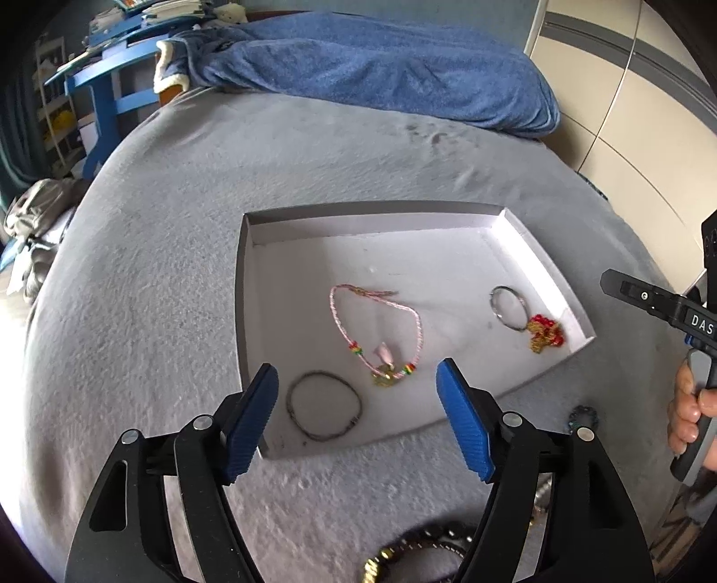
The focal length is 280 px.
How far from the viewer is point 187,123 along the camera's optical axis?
391 mm

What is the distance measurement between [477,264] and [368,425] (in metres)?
0.196

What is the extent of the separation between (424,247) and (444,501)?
225mm

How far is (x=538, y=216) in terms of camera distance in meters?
0.389

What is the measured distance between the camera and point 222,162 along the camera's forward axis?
0.329m

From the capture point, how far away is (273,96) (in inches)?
23.21

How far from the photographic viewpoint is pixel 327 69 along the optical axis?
60.3 cm

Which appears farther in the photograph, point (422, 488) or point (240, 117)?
point (240, 117)

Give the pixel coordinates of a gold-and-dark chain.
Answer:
(416,551)

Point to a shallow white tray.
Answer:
(251, 233)

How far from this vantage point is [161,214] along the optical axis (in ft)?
0.800

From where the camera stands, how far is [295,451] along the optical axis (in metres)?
0.143

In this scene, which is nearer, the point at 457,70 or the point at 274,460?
the point at 274,460

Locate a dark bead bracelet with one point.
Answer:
(582, 417)

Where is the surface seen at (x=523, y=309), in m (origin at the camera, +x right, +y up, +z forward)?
(0.164, -0.013, 0.241)

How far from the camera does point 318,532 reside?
11.6 cm

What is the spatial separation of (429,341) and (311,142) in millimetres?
367

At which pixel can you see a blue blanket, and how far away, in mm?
[358,62], 596 mm

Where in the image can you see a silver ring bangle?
(508, 307)

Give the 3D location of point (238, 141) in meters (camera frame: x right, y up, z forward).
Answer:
(-0.201, 0.258, 0.376)

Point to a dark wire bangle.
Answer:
[323, 411]

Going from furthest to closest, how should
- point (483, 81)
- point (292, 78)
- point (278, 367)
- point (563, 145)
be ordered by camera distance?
point (563, 145), point (483, 81), point (292, 78), point (278, 367)

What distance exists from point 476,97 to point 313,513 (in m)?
1.031
